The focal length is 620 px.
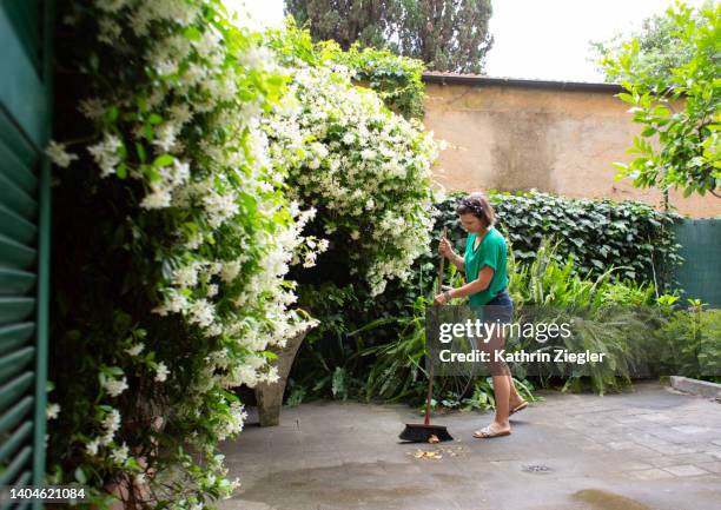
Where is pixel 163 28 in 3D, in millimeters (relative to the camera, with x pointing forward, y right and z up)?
(1617, -518, 594)

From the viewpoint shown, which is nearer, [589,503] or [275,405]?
[589,503]

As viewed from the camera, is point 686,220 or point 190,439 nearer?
point 190,439

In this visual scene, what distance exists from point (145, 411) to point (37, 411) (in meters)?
0.68

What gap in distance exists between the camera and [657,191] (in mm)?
11500

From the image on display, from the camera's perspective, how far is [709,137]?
13.7ft

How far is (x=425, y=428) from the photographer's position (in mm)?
4660

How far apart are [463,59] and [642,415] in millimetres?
17706

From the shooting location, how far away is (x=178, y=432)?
235 cm

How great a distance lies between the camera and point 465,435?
192 inches

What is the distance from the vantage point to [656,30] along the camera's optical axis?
24.5 metres

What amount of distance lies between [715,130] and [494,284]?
6.23 feet

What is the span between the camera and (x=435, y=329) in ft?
20.1

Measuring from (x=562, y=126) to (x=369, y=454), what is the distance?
8718 millimetres

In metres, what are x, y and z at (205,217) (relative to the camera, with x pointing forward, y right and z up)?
(1.88, -0.47, 0.11)

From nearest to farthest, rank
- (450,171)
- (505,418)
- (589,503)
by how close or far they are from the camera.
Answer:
(589,503) → (505,418) → (450,171)

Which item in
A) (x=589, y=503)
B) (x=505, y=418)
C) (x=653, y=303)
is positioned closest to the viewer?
(x=589, y=503)

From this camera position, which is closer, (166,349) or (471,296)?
(166,349)

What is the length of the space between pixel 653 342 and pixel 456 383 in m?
2.65

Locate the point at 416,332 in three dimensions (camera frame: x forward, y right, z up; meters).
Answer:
(6.29, 0.57, -0.79)

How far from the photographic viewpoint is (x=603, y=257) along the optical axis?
789 centimetres

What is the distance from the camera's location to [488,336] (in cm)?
496

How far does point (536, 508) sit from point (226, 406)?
1792 millimetres
